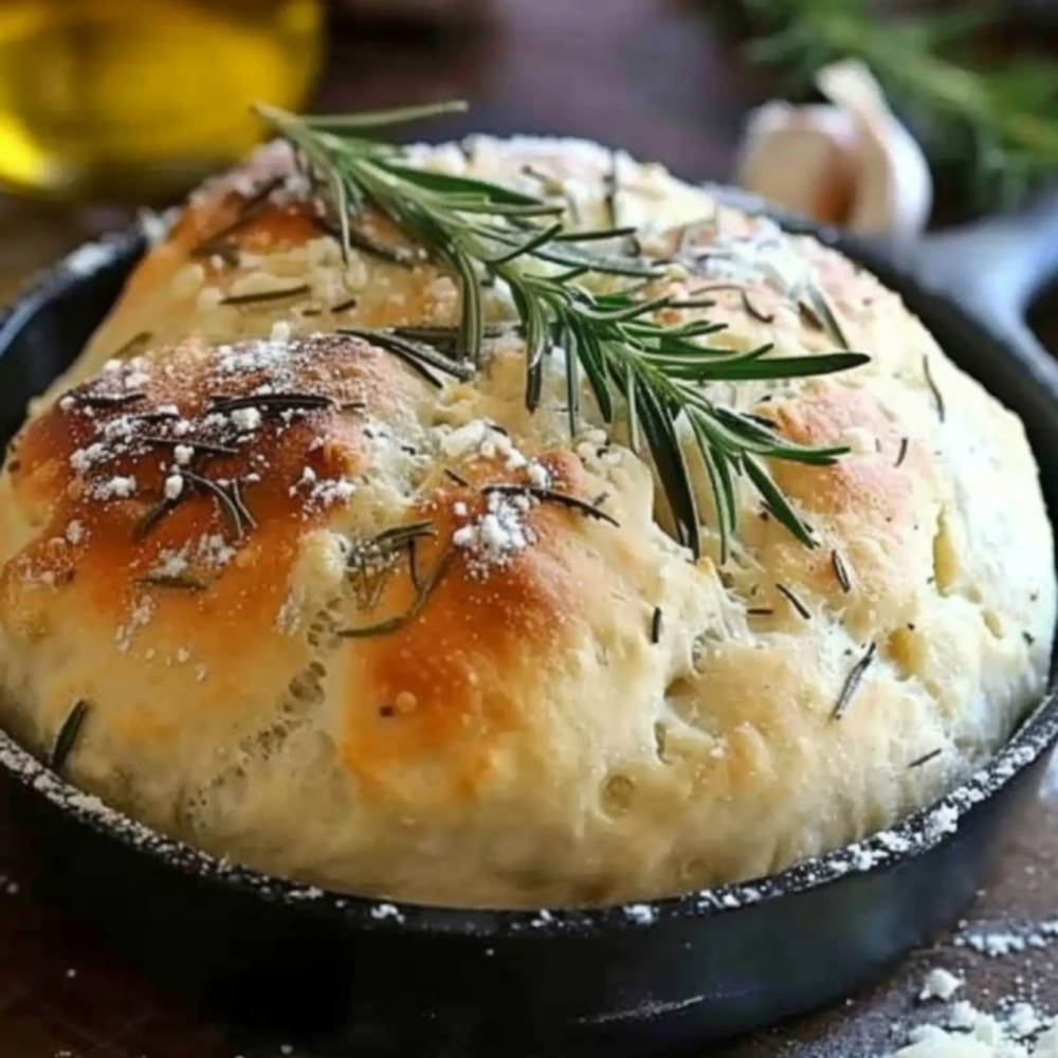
Would you mind estimating how wide the garlic clove at column 839, row 159 is in mm? Use a full sentence. The garlic clove at column 839, row 159 has a width of 35 millimetres.
Not the pixel distance, the real one: how far is the garlic clove at column 839, row 159 from the rosemary needle at column 68, row 734 in mm? Use a full sentence. The Euclidean distance from the garlic clove at column 839, row 159 to the rosemary needle at column 68, row 734 measures 293 millimetres.
What gripper opening do I need for the rosemary needle at column 68, row 734 in mm? Use a full sentence. The true width of the rosemary needle at column 68, row 734 is 3 millimetres.
Of the garlic clove at column 839, row 159 and the rosemary needle at column 68, row 734, which sits deeper in the scene? Use a full sentence. Comparing the garlic clove at column 839, row 159 with the rosemary needle at column 68, row 734, the object at greater depth is the garlic clove.
